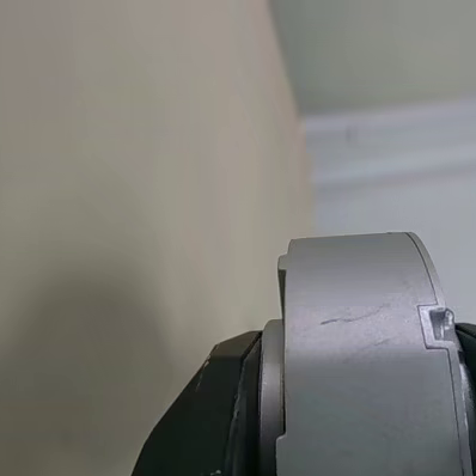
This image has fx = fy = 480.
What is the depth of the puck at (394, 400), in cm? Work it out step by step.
Physical span ~ 2.9 cm
Edges: (283, 414), (467, 391)
Span in pixels = sqrt((467 - 283)**2 + (414 - 391)**2) = 185 px
Depth = focal length * physical span / span in pixels = 480 * 2.9 / 185 = 7.5 cm
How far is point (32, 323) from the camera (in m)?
0.12
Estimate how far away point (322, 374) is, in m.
0.07
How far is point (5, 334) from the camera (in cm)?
10.9
